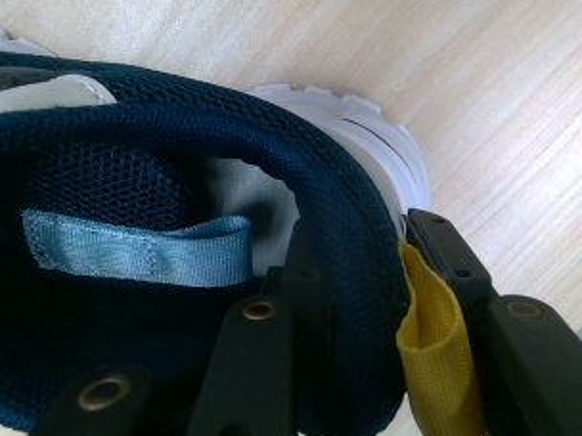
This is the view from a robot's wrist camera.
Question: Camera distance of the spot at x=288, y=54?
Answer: 15.0 cm.

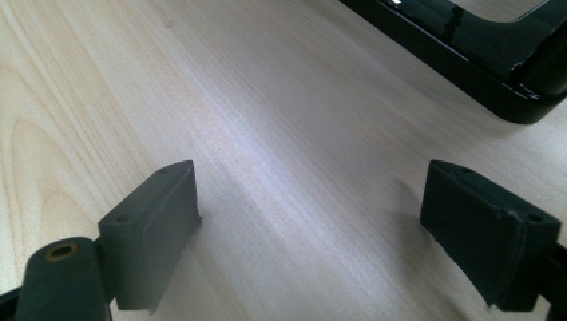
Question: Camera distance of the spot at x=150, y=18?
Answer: 15.7 cm.

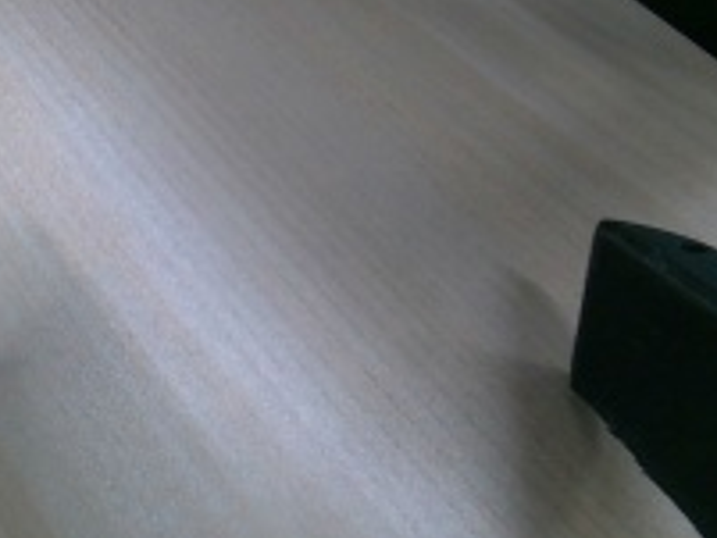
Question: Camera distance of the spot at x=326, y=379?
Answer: 10.4 cm.

